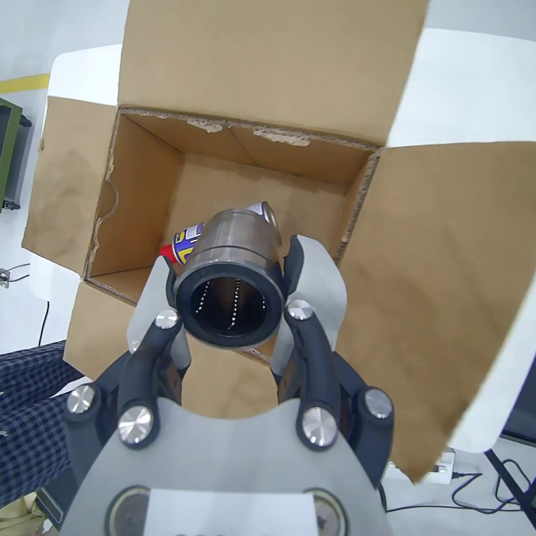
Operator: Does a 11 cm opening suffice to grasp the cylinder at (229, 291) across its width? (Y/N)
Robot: Y
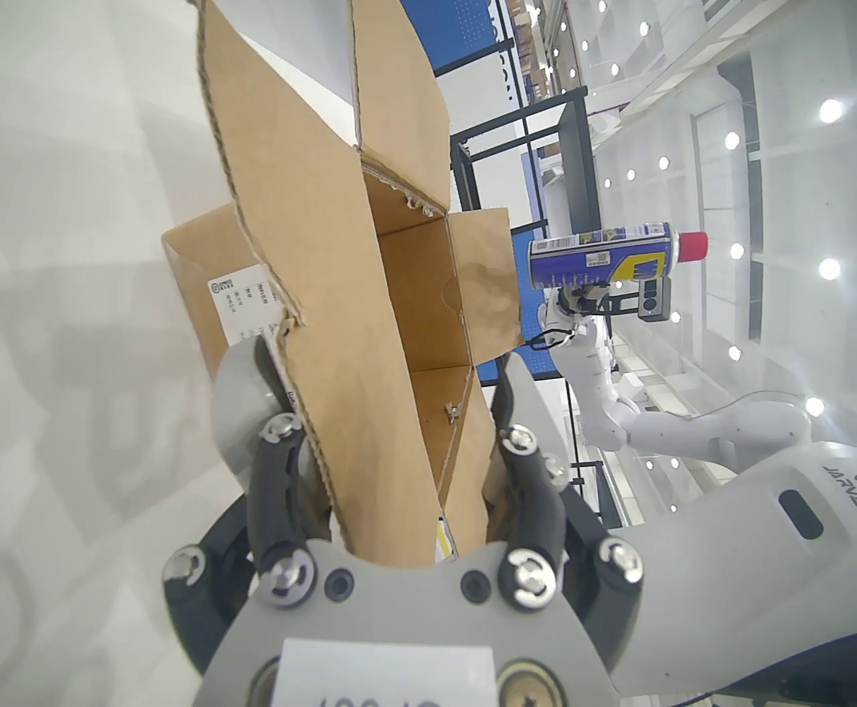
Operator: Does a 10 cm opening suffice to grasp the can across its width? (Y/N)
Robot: Y
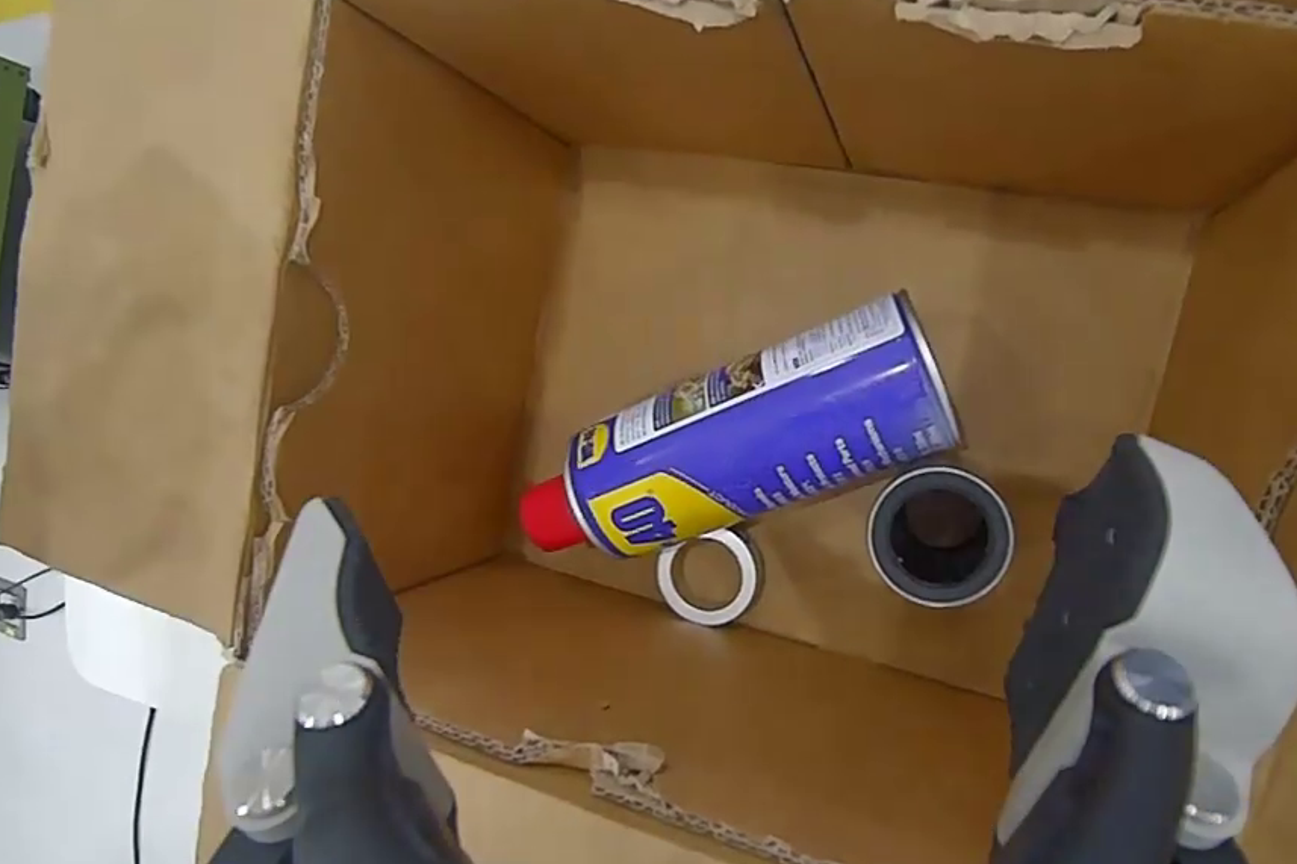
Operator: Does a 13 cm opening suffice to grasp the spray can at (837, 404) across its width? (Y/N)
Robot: Y
